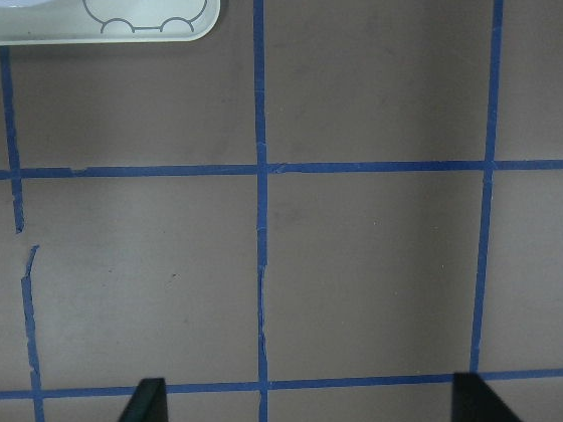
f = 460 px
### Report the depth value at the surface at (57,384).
Around 49.4 cm.

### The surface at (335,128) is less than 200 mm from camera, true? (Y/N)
N.

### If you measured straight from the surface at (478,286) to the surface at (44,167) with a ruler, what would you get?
Straight line: 47.0 cm.

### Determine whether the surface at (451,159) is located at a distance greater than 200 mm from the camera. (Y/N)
Y.

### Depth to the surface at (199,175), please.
I'd say 47.0 cm.

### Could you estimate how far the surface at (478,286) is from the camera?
Looks like 51.3 cm.

